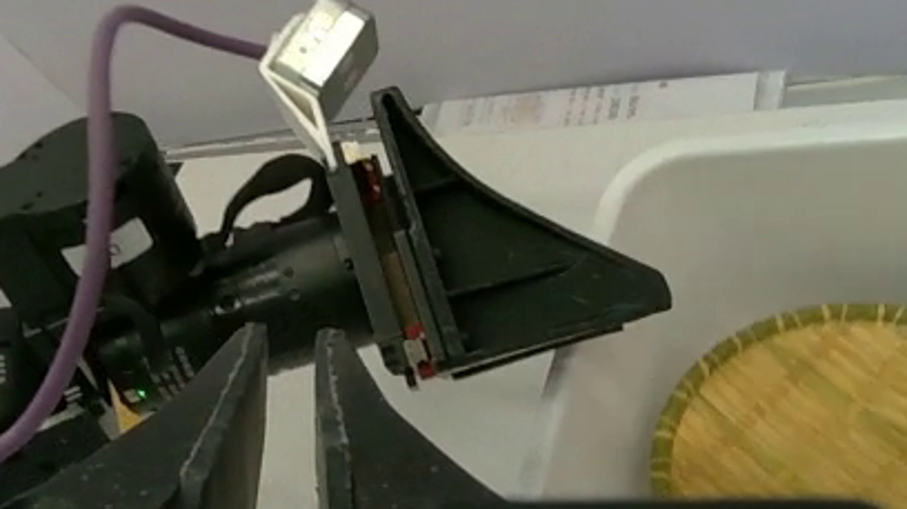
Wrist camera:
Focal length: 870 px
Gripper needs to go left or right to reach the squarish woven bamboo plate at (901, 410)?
right
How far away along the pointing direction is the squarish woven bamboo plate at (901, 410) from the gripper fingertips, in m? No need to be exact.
about 0.10 meters
